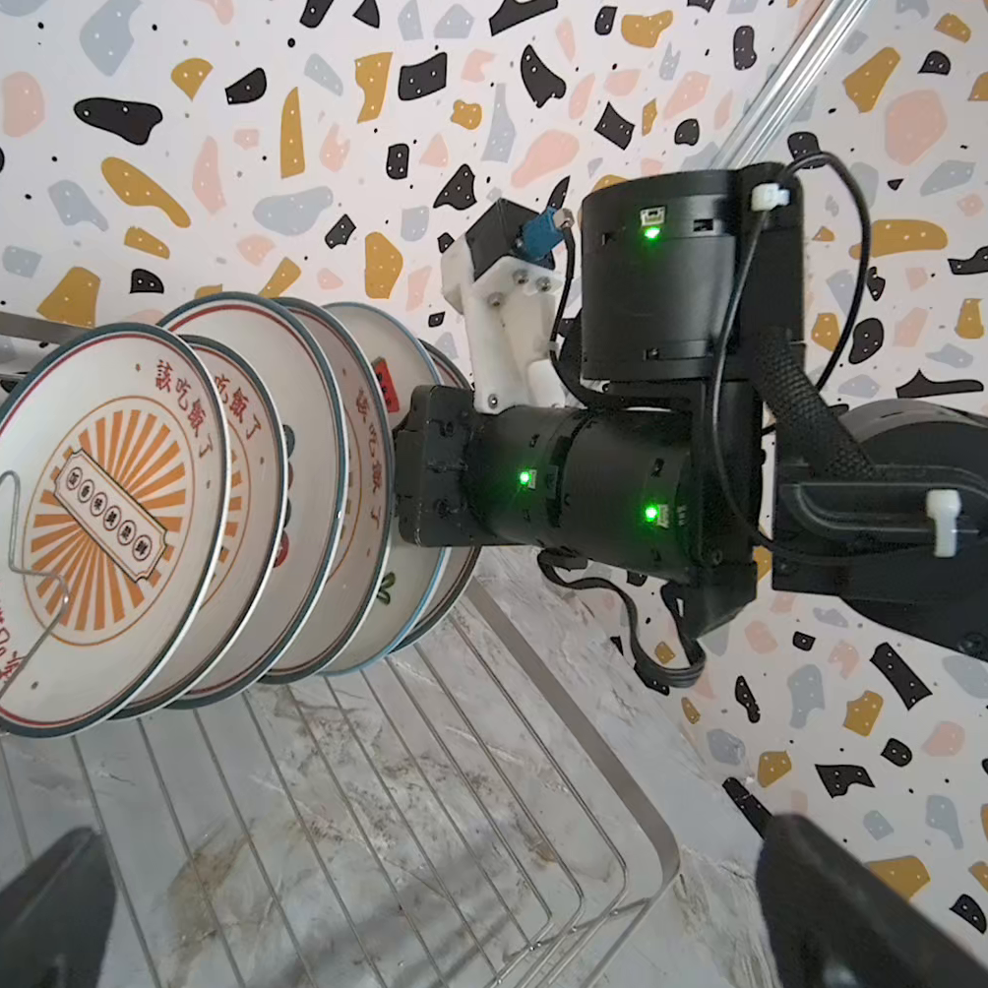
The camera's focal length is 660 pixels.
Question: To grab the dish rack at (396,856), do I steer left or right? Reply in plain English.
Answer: With the gripper as reference, the dish rack sits to the left.

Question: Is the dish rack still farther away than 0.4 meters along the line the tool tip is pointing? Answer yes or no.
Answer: No

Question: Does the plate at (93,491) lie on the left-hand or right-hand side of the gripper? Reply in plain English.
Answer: To bring the tool in line with the plate at (93,491), nudge it left.

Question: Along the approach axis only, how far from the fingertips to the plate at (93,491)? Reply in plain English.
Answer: The along-axis distance from the fingertips to the plate at (93,491) works out to 0.22 meters.

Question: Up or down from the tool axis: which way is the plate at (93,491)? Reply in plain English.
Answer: In the end effector's frame, the vertical direction toward the plate at (93,491) is down.

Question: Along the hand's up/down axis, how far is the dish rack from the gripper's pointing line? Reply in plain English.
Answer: Seen from the wrist camera, the dish rack sits off the gripper axis vertically, at 0.26 meters down.

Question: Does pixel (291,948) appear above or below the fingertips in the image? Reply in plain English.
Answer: In the image, pixel (291,948) is below the fingertips.

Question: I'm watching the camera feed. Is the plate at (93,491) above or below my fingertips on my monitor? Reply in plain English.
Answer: The plate at (93,491) appears above the fingertips in the shot.

